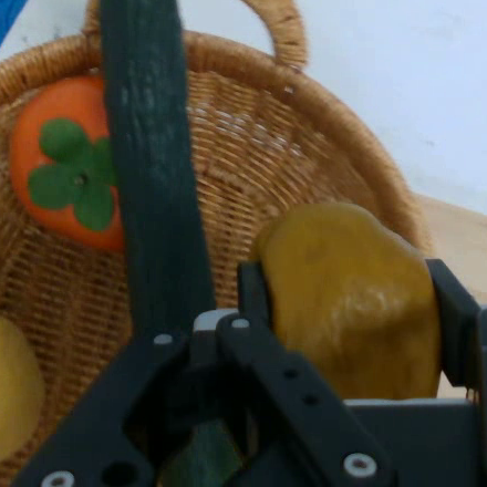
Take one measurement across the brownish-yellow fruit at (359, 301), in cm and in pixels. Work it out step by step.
Physical size ≈ 4.0 cm
Opposite edges: (273, 310), (435, 294)
Size in the image = √((435 − 273)² + (310 − 294)²) = 163 px
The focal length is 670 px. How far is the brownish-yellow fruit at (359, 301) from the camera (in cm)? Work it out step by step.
Distance from the camera = focal length × physical size ÷ size in the image = 670 × 4.0 ÷ 163 = 16.4 cm
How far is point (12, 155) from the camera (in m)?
0.315
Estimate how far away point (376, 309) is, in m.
0.161
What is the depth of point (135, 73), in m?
0.261
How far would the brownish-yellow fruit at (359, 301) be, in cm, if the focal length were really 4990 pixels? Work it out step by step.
Distance from the camera = focal length × physical size ÷ size in the image = 4990 × 4.0 ÷ 163 = 122.5 cm
